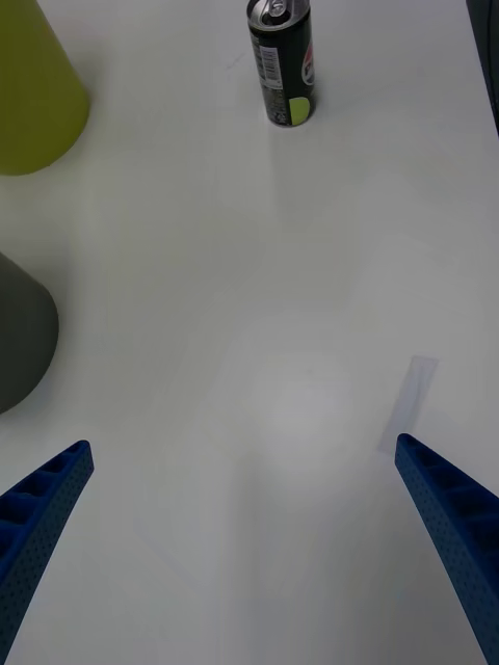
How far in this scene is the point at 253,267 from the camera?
1.258 feet

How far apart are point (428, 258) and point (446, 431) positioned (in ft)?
0.481

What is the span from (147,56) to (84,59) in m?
0.090

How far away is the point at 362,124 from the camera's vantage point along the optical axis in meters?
0.407

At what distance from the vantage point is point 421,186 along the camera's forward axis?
1.226ft

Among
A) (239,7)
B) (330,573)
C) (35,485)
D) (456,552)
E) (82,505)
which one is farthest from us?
(239,7)

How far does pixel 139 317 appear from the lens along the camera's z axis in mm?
393

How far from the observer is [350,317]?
349 mm

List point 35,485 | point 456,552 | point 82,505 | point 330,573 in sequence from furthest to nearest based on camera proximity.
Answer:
1. point 82,505
2. point 330,573
3. point 35,485
4. point 456,552

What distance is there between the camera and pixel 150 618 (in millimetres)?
305

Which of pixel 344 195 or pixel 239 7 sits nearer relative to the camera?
pixel 344 195

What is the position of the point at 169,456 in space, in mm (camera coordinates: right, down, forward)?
(-66, 103, 344)

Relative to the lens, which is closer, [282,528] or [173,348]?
[282,528]

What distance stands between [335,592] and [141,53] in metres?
0.619

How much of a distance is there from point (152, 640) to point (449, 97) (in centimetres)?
54.2

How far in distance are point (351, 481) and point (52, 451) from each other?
0.871 feet

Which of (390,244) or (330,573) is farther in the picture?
(390,244)

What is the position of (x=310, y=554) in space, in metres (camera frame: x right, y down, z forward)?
(0.046, 0.161, 0.297)

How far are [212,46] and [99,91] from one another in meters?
0.152

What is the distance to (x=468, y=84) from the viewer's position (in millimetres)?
398

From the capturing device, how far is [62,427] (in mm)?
377

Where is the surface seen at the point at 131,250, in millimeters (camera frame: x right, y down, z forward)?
(-120, -86, 419)

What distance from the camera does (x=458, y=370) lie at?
317mm
